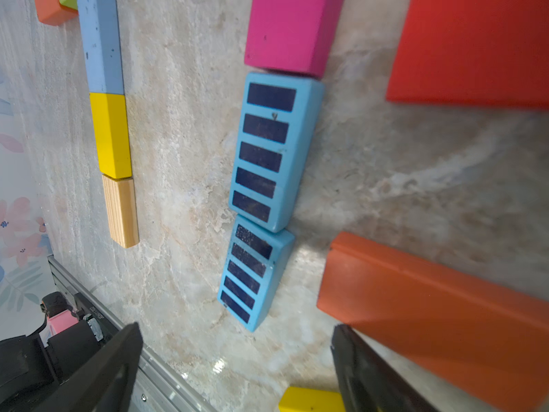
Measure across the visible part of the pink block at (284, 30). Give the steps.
True span ≈ 3.1 cm
Edge pixels: (249, 24), (333, 39)
Span in the image = sqrt((333 - 249)^2 + (39 - 24)^2) = 85 px
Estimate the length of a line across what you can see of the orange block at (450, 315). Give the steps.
True span ≈ 3.2 cm
Edge pixels: (431, 371), (465, 274)
Span in the image = sqrt((465 - 431)^2 + (371 - 274)^2) = 103 px
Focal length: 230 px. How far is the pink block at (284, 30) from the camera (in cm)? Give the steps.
Distance = focal length * true span / span in the image = 230 * 3.1 / 85 = 8.4 cm
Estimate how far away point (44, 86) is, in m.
0.295
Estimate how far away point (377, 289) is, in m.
0.080
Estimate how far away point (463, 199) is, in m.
0.072
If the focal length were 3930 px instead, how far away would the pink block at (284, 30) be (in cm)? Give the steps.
Distance = focal length * true span / span in the image = 3930 * 3.1 / 85 = 143.3 cm
